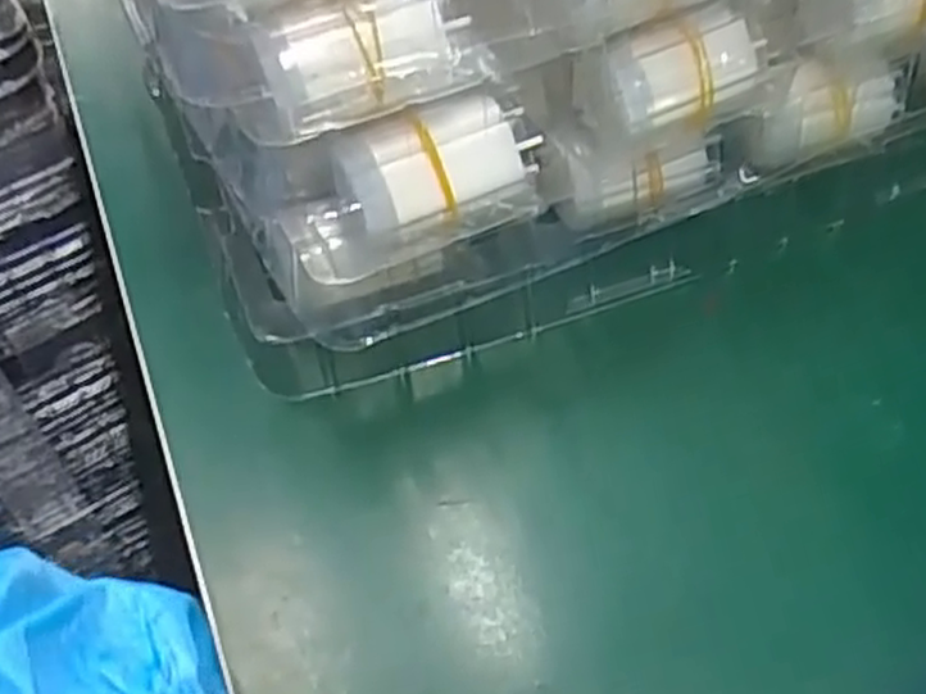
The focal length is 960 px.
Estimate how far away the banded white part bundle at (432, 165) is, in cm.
30.1
